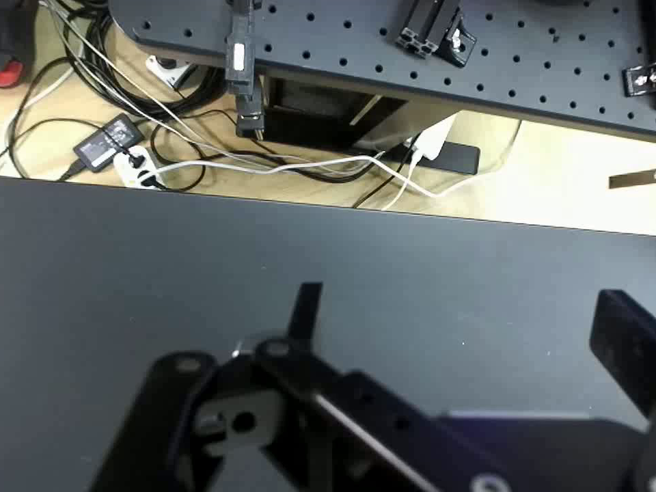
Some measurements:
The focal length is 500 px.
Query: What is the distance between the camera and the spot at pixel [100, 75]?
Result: About 127.2 centimetres.
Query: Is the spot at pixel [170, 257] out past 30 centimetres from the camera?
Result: yes
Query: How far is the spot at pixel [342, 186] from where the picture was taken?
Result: It's about 140.0 centimetres away.
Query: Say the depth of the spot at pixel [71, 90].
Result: 127.7 centimetres or so.
